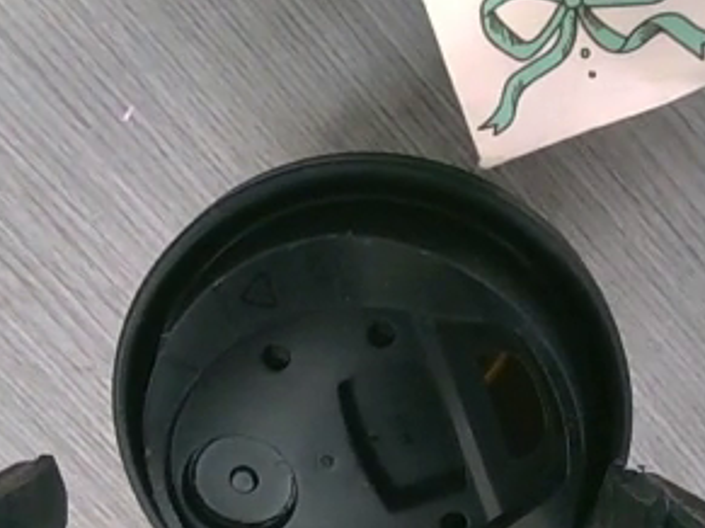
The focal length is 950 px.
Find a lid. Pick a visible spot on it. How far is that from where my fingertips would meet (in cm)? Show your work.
Where the fingertips would meet: pixel (334, 491), depth ≈ 14.9 cm
Lid: pixel (374, 379), depth ≈ 15.1 cm
Ahead = object depth - fingertip depth = 15.1 - 14.9 = 0.2 cm
Right of the fingertips ≈ 0.6 cm
Down from the fingertips ≈ -1.8 cm
Distance = √(ahead² + right² + down²) = √(0.2² + 0.6² + (-1.8)²) = 1.9 cm
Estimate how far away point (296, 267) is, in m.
0.145
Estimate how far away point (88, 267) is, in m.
0.255
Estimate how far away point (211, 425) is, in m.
0.157
